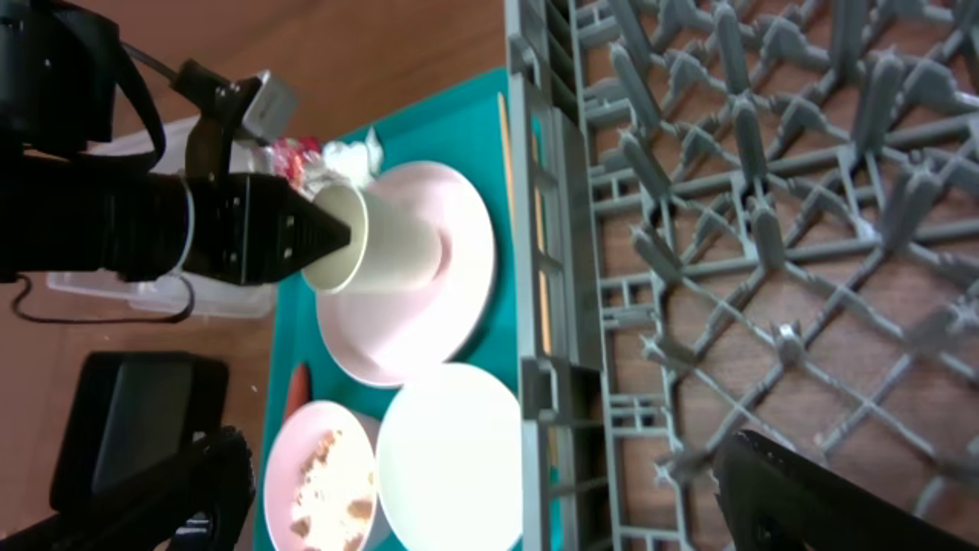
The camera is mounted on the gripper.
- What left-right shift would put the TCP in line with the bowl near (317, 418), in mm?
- 135 millimetres to the left
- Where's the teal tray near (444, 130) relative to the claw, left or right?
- left
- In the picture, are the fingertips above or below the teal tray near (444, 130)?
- below
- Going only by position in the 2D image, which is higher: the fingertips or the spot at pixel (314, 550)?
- the fingertips
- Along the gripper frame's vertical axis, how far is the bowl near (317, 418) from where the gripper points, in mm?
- 198 millimetres down
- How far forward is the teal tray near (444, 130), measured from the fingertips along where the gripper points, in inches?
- approx. 15.0 inches
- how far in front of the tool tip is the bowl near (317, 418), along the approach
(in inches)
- approx. 9.4 inches
